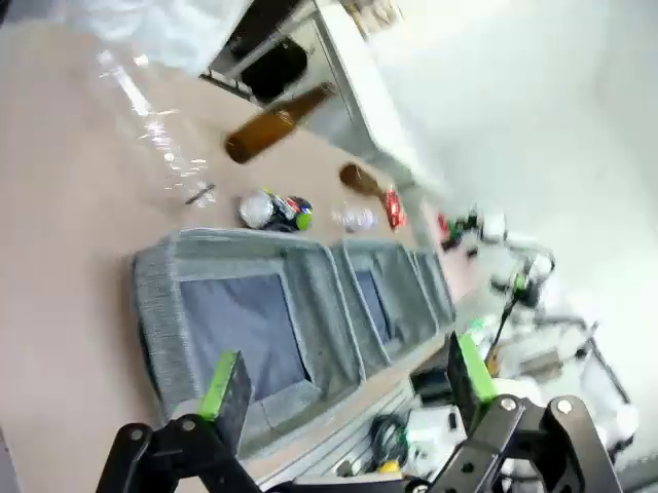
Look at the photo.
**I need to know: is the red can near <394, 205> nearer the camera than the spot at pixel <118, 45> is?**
nope

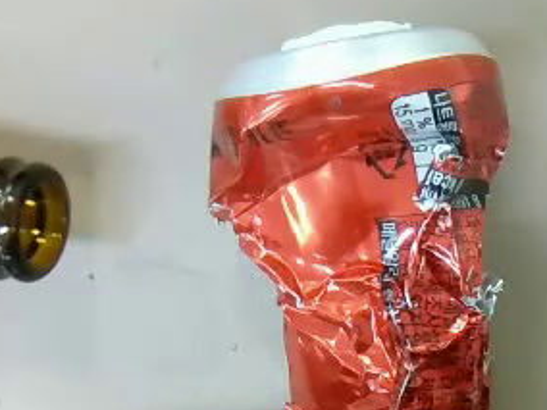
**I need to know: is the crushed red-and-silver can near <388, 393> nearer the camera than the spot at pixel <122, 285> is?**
yep

